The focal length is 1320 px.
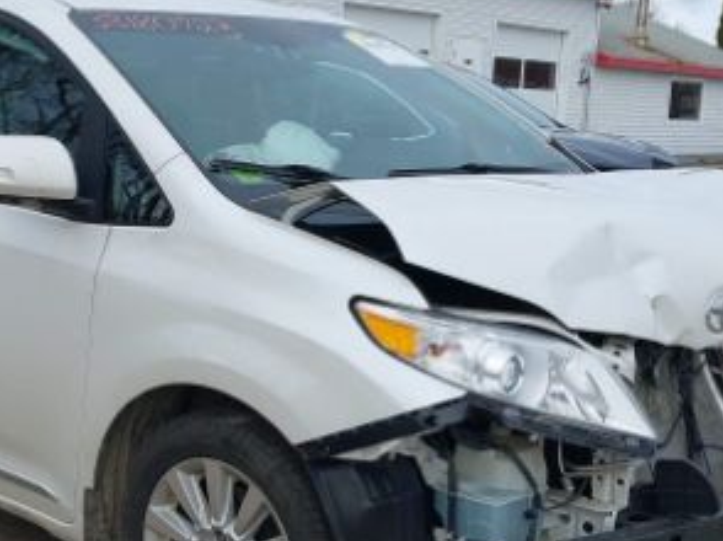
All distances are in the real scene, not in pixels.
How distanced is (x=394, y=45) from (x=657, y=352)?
6.18ft

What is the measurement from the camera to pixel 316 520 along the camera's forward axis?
3122mm

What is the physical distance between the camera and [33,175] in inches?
139

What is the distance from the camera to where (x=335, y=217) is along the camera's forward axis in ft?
11.3

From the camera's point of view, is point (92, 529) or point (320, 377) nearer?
point (320, 377)

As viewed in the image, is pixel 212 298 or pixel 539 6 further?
pixel 539 6

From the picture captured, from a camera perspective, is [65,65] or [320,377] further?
[65,65]

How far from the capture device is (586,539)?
3.07 m

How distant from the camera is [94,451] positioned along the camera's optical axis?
144 inches

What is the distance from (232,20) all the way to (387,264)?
1.48 meters

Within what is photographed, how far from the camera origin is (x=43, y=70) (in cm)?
395

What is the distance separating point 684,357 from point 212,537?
1.38 m

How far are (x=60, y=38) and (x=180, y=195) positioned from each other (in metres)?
0.75

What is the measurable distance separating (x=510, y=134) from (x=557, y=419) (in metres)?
1.85

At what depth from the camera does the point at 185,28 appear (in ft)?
13.8

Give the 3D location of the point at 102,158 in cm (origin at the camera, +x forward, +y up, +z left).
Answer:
(370, 32, 73)

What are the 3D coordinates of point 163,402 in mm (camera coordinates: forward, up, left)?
(3559, -358, 538)

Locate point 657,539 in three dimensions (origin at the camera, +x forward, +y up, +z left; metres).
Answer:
(3.17, -0.63, -0.69)

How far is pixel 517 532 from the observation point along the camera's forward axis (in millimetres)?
3104

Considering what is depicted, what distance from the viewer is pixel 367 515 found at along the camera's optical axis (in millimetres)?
3051

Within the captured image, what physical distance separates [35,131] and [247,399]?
1.23 metres

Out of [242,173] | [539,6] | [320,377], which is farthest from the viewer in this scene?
[539,6]

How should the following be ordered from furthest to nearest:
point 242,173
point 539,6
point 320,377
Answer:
point 539,6 > point 242,173 > point 320,377
